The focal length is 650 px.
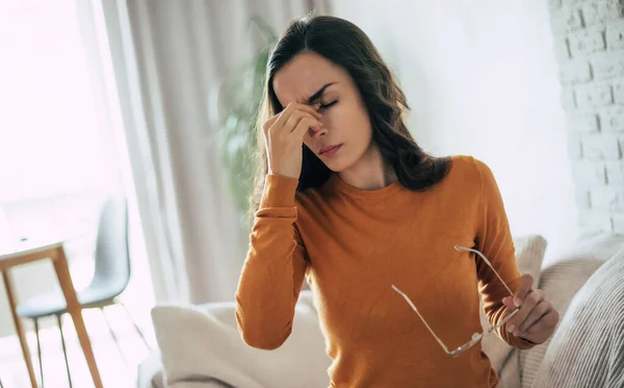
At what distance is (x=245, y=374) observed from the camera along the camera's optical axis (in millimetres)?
1688

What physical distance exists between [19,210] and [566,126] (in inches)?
147

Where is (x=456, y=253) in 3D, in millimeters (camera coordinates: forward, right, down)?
(1147, 253, 104)

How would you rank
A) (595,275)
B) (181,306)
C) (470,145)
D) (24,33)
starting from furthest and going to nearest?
1. (24,33)
2. (470,145)
3. (181,306)
4. (595,275)

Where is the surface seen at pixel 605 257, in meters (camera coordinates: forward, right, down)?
(1.52, 0.69, 0.15)

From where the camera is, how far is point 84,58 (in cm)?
430

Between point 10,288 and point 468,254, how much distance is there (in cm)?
277

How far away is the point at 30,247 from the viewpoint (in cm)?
298

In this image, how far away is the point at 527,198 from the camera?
230cm

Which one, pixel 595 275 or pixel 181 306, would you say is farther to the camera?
pixel 181 306

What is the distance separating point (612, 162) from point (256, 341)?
4.00ft

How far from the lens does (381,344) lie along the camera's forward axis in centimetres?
111

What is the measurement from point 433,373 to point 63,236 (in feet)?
8.06

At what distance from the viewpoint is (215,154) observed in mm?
3691

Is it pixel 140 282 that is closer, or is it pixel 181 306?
pixel 181 306

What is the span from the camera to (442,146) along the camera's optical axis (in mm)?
2809

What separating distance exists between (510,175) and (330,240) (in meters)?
1.39

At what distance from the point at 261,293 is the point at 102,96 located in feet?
10.6

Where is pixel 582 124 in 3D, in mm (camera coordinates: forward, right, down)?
(1907, 792, -204)

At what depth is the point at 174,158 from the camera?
3631 mm

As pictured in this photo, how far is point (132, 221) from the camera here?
4.05 m

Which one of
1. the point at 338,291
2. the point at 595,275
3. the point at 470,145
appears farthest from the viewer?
the point at 470,145

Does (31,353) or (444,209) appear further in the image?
(31,353)
